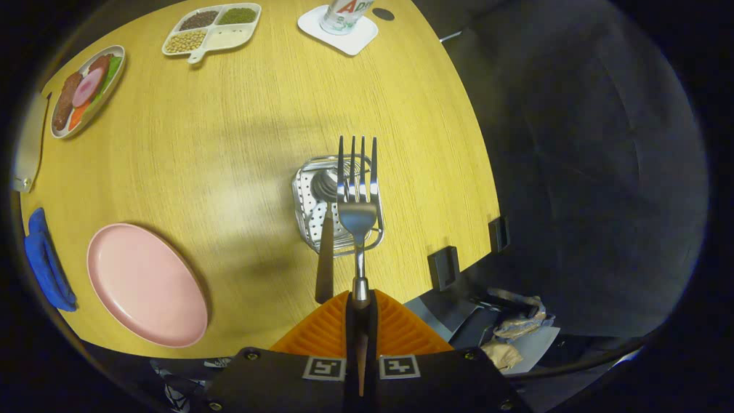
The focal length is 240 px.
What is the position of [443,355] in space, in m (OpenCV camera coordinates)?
(0.028, 0.062, 0.067)

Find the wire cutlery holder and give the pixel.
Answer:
[307,218]

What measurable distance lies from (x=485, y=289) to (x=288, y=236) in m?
1.18

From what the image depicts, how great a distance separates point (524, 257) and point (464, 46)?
933 millimetres

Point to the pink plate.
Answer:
(146, 284)

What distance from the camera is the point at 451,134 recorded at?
0.41 meters

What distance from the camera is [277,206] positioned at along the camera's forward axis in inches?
11.26

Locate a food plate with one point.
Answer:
[86, 90]

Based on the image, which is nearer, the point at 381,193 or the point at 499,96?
the point at 381,193

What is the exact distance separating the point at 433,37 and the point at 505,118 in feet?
1.23

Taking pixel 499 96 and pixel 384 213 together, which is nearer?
pixel 384 213

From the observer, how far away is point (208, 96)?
244 mm

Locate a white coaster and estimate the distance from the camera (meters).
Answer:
[347, 42], 0.320 meters

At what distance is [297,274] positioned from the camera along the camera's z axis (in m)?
0.29

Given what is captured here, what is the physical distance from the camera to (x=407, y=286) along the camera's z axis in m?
0.37

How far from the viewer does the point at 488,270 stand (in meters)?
1.02

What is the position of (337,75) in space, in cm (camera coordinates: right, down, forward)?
(-4.6, -23.6, 32.2)

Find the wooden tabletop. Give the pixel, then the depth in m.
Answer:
[242, 120], 0.267 m

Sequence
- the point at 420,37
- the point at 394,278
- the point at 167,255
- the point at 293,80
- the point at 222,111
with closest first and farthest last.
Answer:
the point at 167,255
the point at 222,111
the point at 293,80
the point at 394,278
the point at 420,37

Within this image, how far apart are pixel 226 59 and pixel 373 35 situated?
0.27 metres

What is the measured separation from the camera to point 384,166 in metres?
0.35

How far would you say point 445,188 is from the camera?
1.321 ft

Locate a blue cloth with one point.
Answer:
[46,262]
